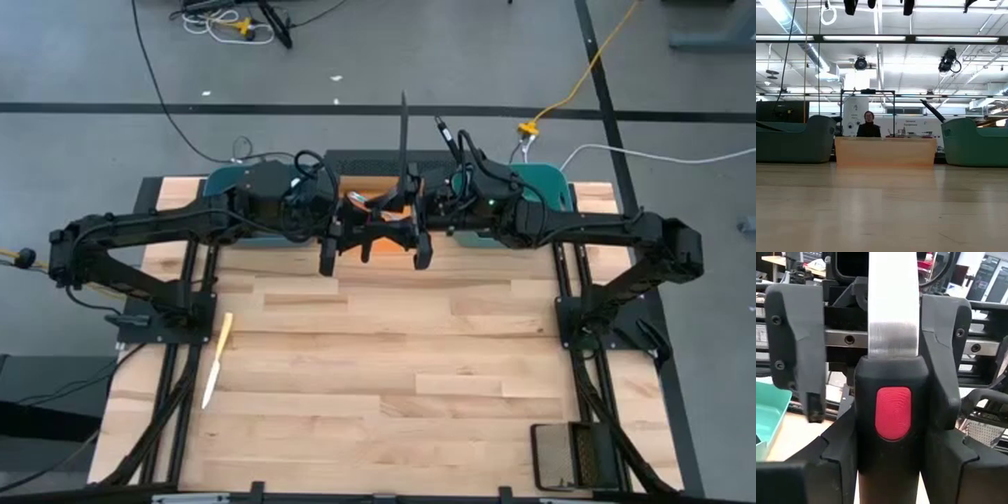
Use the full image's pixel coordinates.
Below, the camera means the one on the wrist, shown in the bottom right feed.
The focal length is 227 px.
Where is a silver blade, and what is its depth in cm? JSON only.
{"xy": [894, 301], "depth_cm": 7.7}
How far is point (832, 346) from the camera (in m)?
0.145
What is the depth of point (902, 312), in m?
0.076
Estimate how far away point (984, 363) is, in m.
0.162
